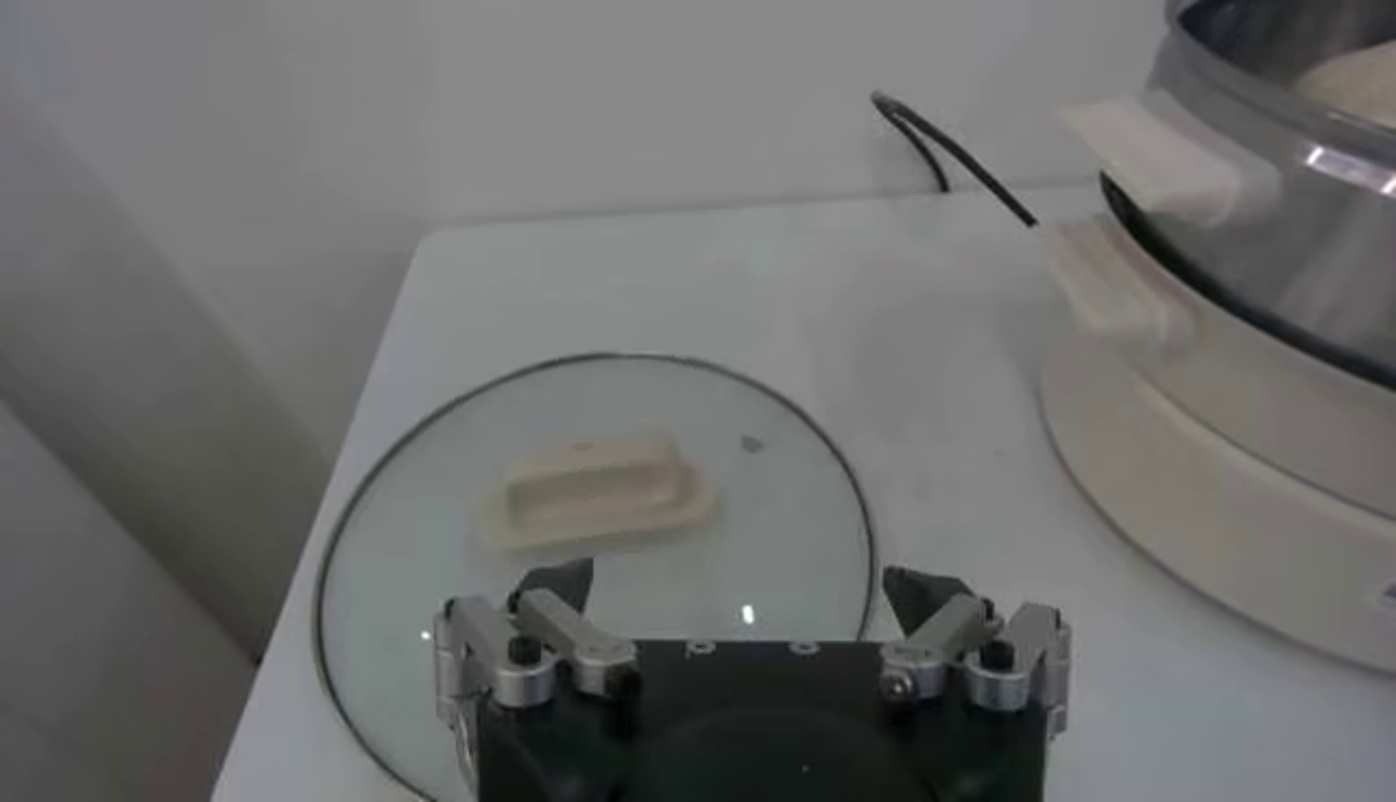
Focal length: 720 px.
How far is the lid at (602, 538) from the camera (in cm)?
36.0
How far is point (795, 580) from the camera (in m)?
0.35
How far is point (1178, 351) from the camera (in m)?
0.30
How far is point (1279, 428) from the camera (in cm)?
27.6
